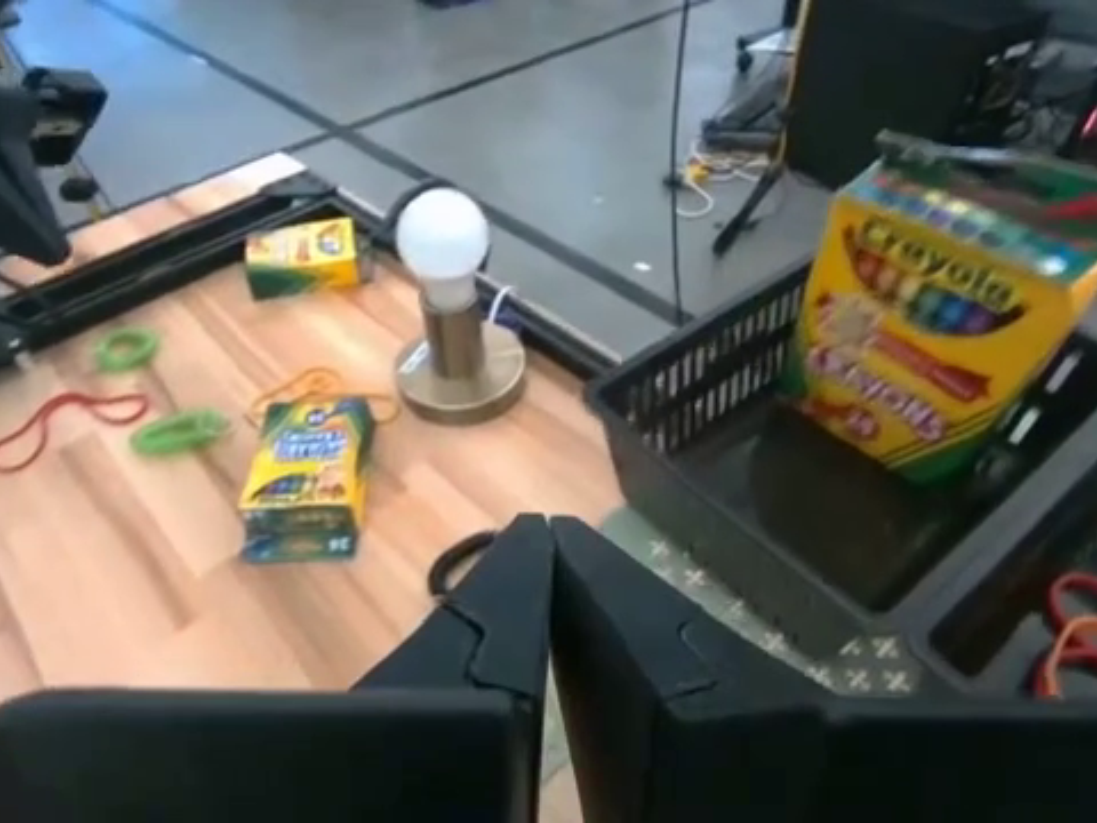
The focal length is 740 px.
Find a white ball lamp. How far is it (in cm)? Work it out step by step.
Pixel: (460, 366)
Edges: (454, 188), (463, 423)
Size in the image = sqrt((463 - 454)**2 + (423 - 188)**2) = 235 px
Physical size ~ 15.9 cm
Depth = focal length * physical size / size in the image = 740 * 15.9 / 235 = 50.1 cm
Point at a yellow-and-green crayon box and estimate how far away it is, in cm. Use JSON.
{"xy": [974, 236], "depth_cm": 21.3}
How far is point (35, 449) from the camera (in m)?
0.54
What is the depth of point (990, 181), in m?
0.22
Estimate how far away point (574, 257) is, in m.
2.22
